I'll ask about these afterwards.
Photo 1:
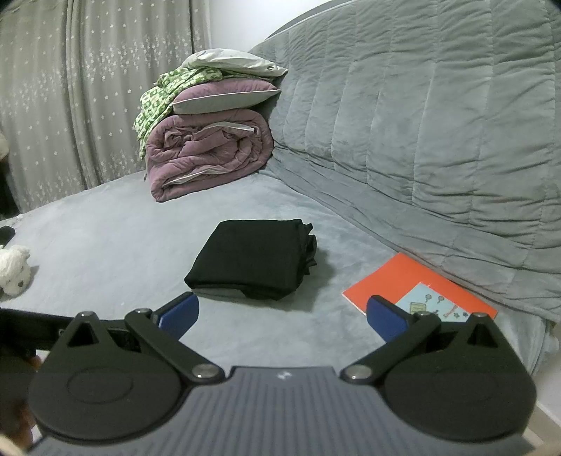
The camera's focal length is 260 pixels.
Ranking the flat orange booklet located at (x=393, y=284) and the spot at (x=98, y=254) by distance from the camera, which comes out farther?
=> the spot at (x=98, y=254)
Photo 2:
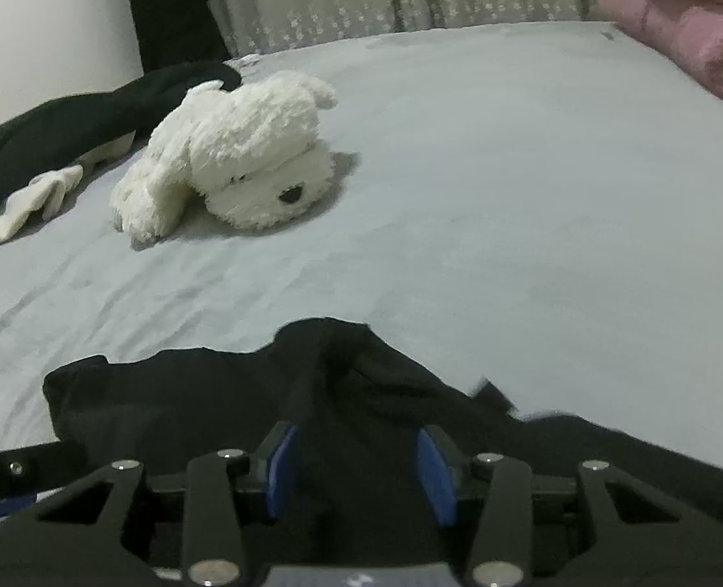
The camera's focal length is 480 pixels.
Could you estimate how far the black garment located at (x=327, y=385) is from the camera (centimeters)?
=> 20cm
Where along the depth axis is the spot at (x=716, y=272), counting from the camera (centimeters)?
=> 24cm
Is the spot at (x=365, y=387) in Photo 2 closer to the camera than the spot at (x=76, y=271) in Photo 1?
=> yes
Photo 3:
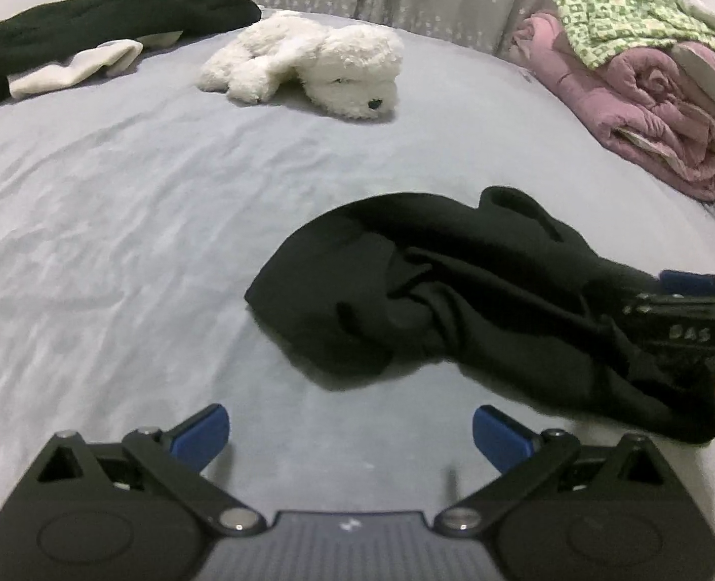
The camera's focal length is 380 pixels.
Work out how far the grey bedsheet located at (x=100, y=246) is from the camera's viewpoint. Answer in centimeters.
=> 21cm
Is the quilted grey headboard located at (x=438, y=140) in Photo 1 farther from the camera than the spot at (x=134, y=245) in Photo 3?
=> yes
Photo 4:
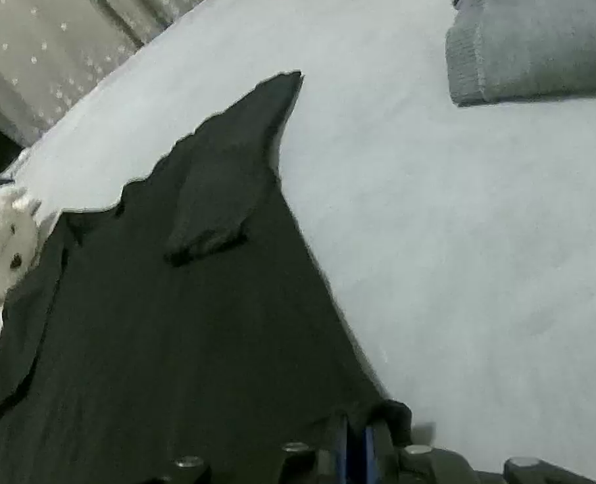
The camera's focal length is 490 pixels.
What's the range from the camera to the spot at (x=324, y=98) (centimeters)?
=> 37cm
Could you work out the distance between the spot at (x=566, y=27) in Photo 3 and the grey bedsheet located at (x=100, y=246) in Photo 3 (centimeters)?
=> 119cm
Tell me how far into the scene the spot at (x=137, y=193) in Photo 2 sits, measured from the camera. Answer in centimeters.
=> 42cm
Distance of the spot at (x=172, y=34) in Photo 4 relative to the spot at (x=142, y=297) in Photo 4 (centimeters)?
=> 96cm
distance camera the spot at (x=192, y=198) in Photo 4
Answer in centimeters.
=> 37cm
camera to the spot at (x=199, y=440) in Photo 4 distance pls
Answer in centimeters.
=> 22cm
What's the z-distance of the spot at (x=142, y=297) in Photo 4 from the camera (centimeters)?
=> 33cm
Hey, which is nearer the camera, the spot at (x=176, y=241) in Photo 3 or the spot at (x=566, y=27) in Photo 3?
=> the spot at (x=176, y=241) in Photo 3
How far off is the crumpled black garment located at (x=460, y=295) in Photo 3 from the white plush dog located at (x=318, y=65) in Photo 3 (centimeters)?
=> 32cm
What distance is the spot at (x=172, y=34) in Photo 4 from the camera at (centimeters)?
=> 110cm
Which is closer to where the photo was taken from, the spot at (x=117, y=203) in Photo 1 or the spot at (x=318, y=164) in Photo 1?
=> the spot at (x=318, y=164) in Photo 1
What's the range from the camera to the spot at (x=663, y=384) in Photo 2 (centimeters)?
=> 19cm
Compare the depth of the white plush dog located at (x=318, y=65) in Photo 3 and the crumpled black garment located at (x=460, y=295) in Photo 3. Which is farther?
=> the white plush dog
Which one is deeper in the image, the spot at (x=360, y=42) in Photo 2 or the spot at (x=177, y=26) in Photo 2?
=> the spot at (x=177, y=26) in Photo 2
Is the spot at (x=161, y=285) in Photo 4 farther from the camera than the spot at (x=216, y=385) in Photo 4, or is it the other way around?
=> the spot at (x=161, y=285) in Photo 4
